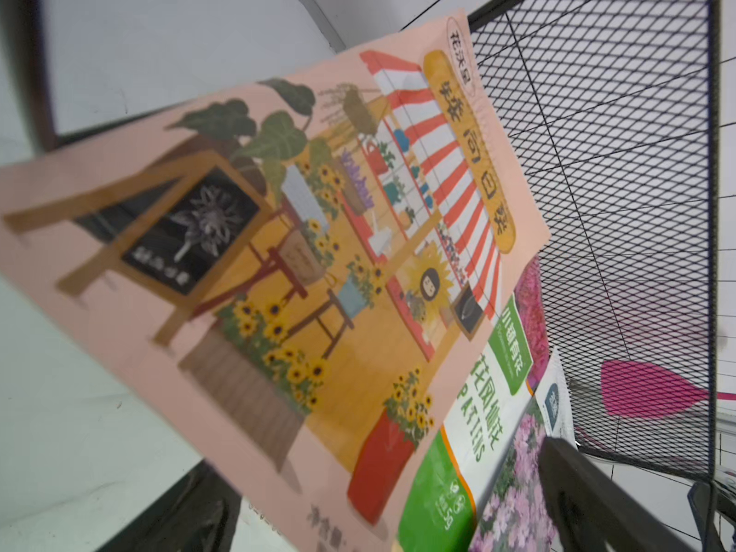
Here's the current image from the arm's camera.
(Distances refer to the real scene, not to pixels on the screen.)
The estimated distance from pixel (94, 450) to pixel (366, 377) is 8 in.
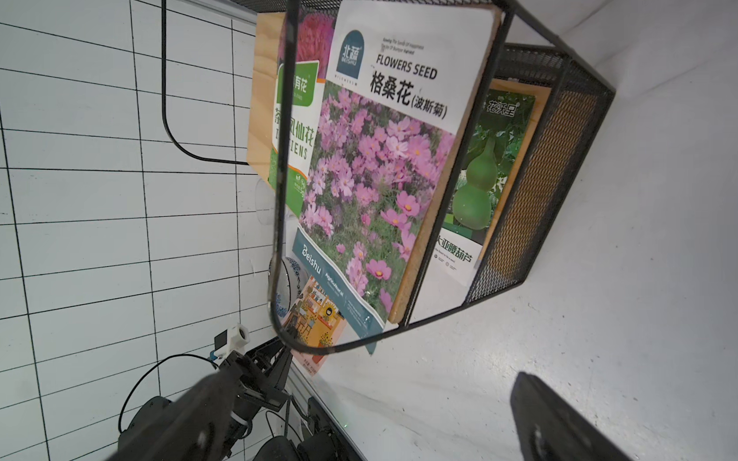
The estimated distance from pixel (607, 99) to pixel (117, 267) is 30 in.
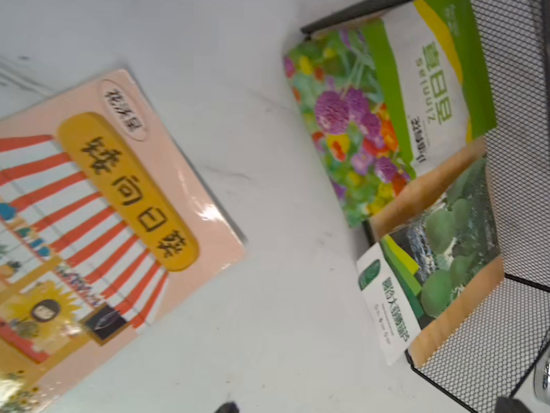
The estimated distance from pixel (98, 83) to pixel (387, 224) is 8 in.
